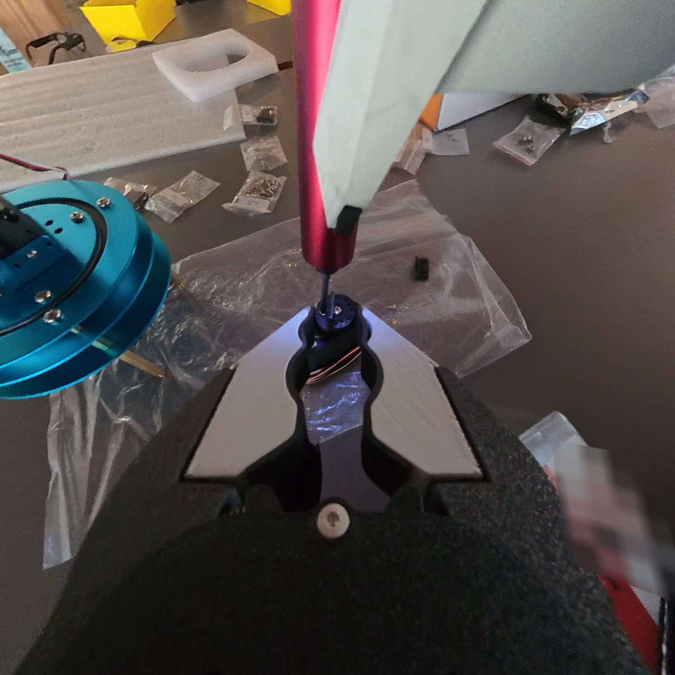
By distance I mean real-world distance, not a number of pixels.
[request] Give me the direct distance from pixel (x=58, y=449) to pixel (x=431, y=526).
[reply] about 222 millimetres
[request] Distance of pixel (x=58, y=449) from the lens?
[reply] about 170 millimetres
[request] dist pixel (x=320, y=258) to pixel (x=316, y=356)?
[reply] about 65 millimetres
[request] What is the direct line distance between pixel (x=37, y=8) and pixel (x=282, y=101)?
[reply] about 2398 millimetres
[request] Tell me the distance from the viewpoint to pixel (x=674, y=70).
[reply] about 287 millimetres
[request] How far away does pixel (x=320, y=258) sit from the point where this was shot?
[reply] about 100 millimetres
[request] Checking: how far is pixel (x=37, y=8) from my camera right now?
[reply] about 1492 millimetres
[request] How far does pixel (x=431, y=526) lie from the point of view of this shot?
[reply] about 51 millimetres
